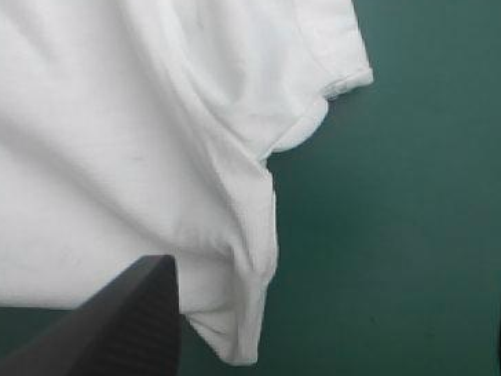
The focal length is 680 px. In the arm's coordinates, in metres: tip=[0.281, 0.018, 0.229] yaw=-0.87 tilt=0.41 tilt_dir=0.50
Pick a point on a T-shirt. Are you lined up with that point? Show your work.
T-shirt: pixel (125, 22)
Spot straight below the gripper: (302, 224)
Error right in the image ~ -0.068 m
Error up in the image ~ 0.076 m
Image right, in the arm's axes = (cos(yaw), sin(yaw)) = (cos(-0.87), sin(-0.87)) = (0.645, -0.764)
Image up, in the arm's axes = (-sin(yaw), cos(yaw)) = (0.764, 0.645)
Move = error right * image right + error up * image up = -0.068 * (0.645, -0.764) + 0.076 * (0.764, 0.645) = (0.014, 0.101) m
Target = tip + move = (0.281, 0.018) + (0.014, 0.101) = (0.295, 0.119) m
Distance to move = sqrt(0.014**2 + 0.101**2) = 0.102 m
Lined up (within 0.02 m)? 0.102 >= 0.02, so no
